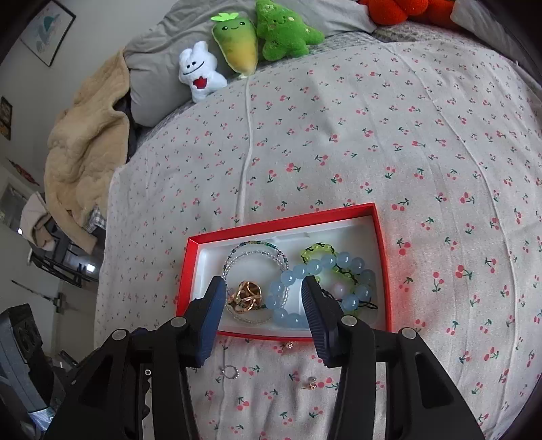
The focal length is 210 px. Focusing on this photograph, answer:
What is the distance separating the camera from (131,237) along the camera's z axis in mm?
403

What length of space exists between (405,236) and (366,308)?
0.084m

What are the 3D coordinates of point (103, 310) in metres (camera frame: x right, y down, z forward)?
(-0.445, 0.228, 0.411)

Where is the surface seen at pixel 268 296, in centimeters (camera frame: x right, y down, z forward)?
(0.3, 5.3, 15.6)

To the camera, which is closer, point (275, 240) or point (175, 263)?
point (275, 240)

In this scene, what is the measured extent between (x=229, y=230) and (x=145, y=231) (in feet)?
0.910

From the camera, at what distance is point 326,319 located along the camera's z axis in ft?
0.249

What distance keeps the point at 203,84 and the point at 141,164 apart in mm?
281

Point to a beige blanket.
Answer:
(85, 152)

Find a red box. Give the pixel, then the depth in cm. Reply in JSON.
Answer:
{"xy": [281, 222], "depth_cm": 17.0}

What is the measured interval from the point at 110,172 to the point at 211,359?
2.787 feet

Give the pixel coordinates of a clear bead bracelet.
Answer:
(254,249)

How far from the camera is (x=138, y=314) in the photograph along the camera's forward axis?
0.280 meters

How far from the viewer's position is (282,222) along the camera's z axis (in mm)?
170

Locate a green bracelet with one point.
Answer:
(315, 248)

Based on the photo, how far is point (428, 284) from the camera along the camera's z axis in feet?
0.428

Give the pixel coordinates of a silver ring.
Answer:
(230, 372)

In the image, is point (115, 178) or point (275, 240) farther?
point (115, 178)

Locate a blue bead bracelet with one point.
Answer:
[281, 294]

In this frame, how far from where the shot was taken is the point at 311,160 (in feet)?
0.758

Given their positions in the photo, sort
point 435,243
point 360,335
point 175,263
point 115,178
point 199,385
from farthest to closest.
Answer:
point 115,178 → point 175,263 → point 199,385 → point 435,243 → point 360,335

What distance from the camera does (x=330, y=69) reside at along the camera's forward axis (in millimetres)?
260

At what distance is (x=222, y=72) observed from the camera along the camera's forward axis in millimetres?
465
